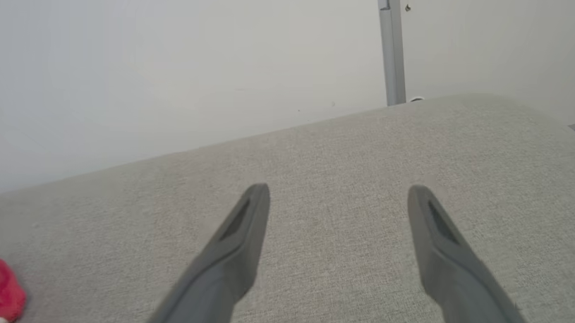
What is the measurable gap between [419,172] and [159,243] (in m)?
0.239

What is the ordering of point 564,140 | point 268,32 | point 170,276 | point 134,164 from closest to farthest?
point 170,276 → point 564,140 → point 134,164 → point 268,32

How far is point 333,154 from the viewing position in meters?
0.377

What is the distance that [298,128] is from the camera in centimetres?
45.9

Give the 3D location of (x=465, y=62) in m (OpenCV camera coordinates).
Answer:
(0.369, -0.205, 0.674)

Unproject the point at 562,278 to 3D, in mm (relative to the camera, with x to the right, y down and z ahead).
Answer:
(176, 76, 208)

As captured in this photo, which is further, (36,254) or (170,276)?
(36,254)

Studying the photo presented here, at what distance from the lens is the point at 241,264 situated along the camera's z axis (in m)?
0.087

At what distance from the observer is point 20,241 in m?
0.374

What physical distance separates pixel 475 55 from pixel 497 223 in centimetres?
54.3

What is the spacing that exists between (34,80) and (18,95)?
38mm

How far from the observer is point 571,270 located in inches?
8.25

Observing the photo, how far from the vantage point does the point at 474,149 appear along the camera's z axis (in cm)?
33.9

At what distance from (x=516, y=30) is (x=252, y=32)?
0.540m

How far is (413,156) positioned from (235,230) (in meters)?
0.290

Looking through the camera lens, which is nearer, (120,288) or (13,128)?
(120,288)

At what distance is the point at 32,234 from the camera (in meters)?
0.379

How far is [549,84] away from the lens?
28.06 inches

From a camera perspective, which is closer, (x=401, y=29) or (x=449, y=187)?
(x=449, y=187)

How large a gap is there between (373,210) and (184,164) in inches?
9.81

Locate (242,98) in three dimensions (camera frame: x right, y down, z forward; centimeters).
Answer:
(-7.6, -11.0, 61.5)

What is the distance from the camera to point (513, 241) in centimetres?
23.8

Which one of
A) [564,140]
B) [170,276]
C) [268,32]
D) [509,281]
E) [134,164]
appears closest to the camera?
[509,281]
